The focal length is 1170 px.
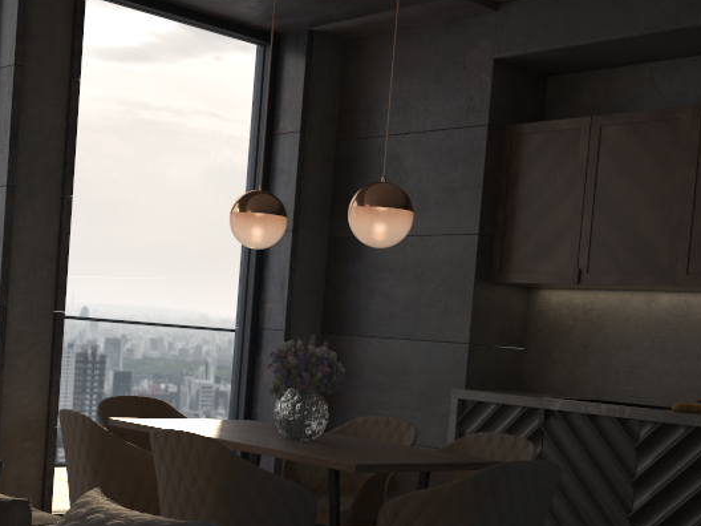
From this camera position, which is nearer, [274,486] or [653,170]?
[274,486]

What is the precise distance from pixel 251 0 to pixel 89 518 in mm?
4514

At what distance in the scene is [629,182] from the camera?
6.08 metres

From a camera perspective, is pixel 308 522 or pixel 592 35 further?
pixel 592 35

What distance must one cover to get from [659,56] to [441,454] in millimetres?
2954

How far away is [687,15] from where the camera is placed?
581cm

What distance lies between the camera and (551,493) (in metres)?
3.77

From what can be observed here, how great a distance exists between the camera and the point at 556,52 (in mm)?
6411

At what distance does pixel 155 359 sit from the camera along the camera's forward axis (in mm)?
6808

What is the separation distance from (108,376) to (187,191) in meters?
1.20

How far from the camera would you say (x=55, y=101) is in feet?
19.9

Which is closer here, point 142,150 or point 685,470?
point 685,470

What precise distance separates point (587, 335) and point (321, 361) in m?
2.51

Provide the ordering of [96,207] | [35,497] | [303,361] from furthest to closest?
1. [96,207]
2. [35,497]
3. [303,361]

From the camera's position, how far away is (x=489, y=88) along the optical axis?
21.7 ft

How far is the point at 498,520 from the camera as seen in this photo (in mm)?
3626

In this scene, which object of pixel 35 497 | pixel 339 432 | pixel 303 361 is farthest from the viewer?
pixel 35 497

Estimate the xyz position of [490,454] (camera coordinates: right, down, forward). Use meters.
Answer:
(0.58, 0.79, 4.82)

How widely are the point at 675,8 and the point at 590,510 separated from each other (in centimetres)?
243

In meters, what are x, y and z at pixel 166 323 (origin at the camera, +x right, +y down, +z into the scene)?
(-1.08, 0.35, 6.86)

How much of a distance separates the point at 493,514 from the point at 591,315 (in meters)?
3.11

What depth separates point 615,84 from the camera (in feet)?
21.8

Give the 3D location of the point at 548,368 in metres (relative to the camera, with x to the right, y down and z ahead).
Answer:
(1.12, 0.60, 6.71)
